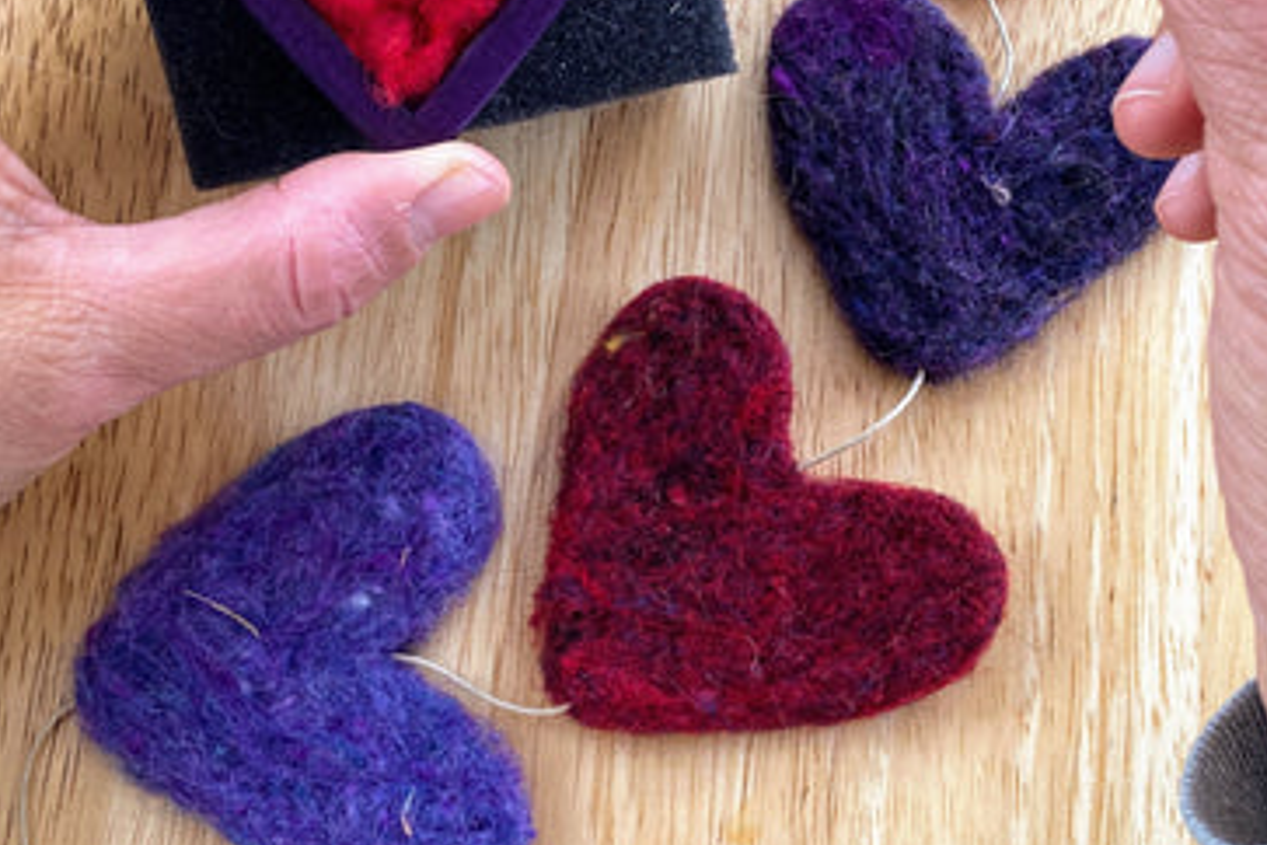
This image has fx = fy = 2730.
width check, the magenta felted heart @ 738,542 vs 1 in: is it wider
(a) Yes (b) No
(a)
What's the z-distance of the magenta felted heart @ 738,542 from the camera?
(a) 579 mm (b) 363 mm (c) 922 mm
(b)
